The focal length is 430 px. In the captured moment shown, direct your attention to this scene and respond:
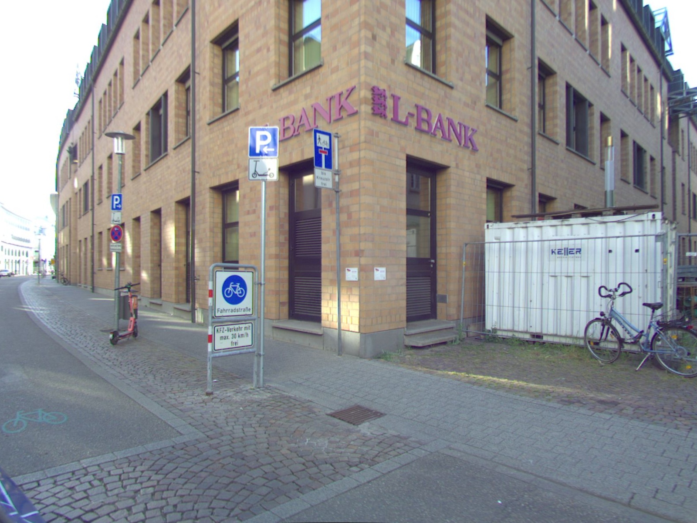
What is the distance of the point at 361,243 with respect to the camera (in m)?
7.34

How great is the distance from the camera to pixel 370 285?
7.31 metres

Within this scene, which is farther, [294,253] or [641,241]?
[294,253]

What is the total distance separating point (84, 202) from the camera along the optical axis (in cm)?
3014

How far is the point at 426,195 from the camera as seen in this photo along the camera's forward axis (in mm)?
9529

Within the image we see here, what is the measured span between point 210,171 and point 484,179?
6.81m

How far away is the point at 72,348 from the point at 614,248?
1024cm

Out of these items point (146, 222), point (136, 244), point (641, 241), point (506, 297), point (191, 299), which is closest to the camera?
point (641, 241)

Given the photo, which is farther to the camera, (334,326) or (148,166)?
(148,166)

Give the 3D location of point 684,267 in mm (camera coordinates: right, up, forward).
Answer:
(5053, -91, 6665)

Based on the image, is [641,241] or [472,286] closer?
[641,241]

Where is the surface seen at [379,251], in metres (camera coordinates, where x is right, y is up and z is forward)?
(0.53, 0.17, 7.42)

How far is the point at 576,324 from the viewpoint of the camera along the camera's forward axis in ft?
26.3

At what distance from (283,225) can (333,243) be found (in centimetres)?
186

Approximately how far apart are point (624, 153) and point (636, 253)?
1548cm

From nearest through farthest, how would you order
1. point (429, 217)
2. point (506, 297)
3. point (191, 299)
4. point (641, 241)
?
point (641, 241)
point (506, 297)
point (429, 217)
point (191, 299)

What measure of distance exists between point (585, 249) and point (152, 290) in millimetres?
14144

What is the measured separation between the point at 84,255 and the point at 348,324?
29.2 metres

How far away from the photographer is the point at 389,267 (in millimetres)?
7652

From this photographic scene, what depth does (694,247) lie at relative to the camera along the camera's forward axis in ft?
21.1

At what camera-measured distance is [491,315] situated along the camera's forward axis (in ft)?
29.6

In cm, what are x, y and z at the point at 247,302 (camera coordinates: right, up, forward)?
(-133, -53, 571)

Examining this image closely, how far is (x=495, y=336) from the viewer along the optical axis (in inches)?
351
